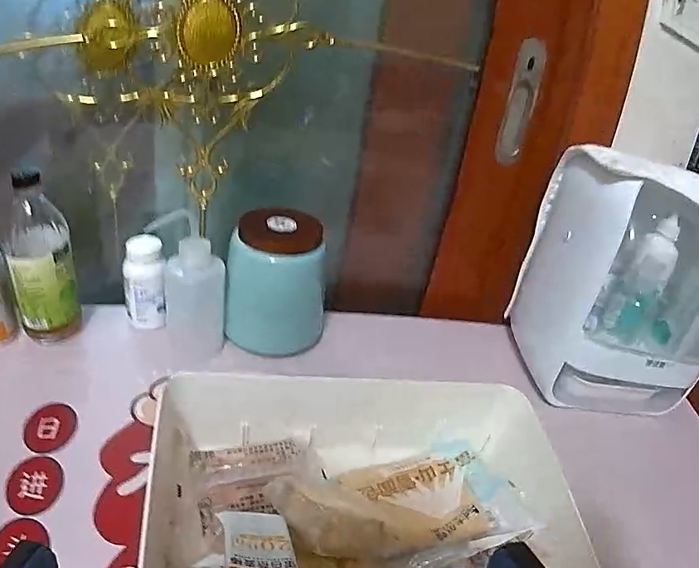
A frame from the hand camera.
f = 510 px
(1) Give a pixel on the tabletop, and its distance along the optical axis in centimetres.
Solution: <644, 470>, 52 centimetres
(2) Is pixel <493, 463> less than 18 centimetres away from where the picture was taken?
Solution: no
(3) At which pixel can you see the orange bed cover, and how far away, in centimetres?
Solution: not in frame
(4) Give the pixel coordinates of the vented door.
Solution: not in frame
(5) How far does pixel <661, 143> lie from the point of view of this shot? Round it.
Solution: about 59 centimetres
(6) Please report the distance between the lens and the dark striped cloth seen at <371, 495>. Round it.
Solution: no dark striped cloth in this image
